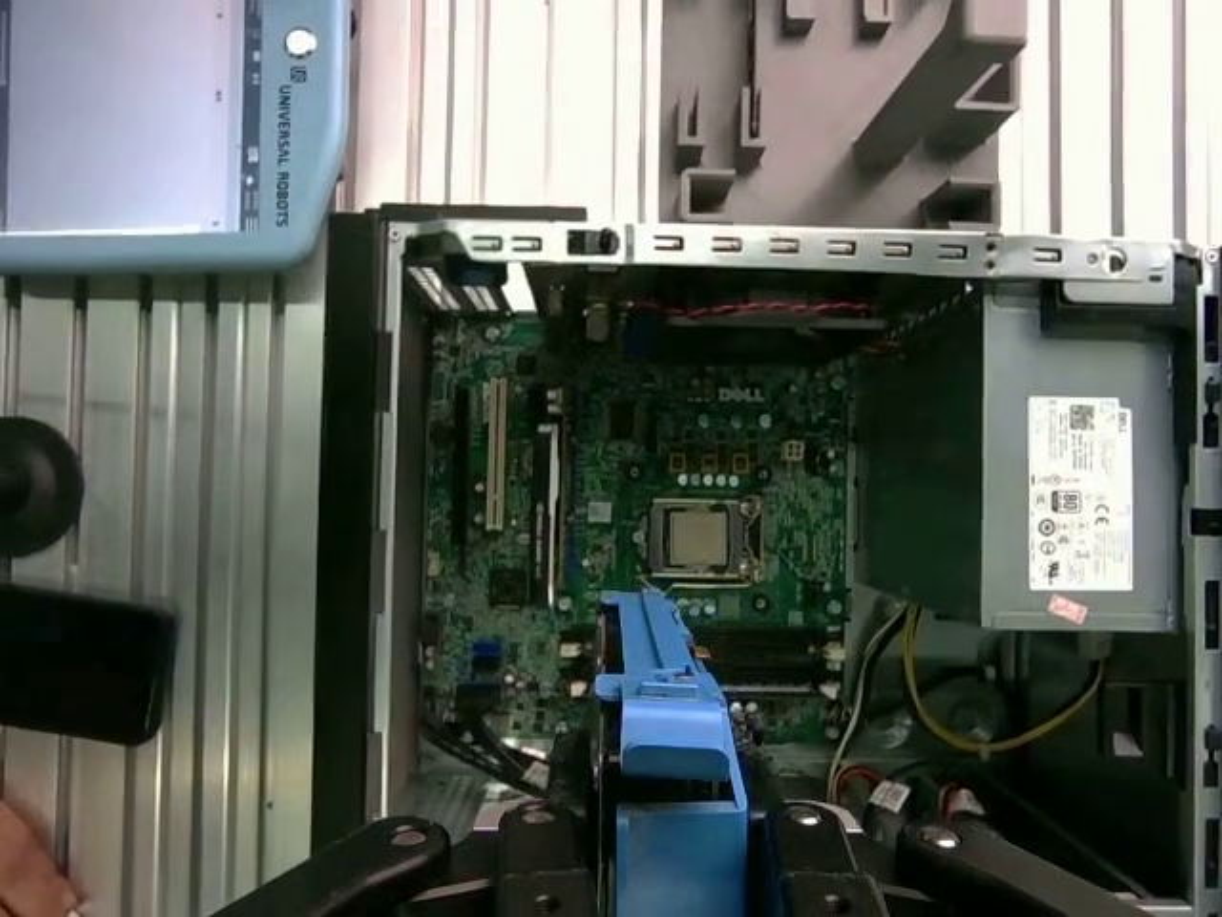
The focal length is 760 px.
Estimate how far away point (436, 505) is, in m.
0.436
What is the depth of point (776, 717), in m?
0.437
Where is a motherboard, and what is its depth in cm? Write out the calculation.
Location: (596, 472)
Edge pixels: (429, 524), (849, 535)
Size in pixels = √((849 − 429)² + (535 − 524)²) = 420 px
Actual size ≈ 24.3 cm
Depth = focal length × actual size ÷ size in pixels = 760 × 24.3 ÷ 420 = 44.0 cm
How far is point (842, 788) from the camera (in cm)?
41.8
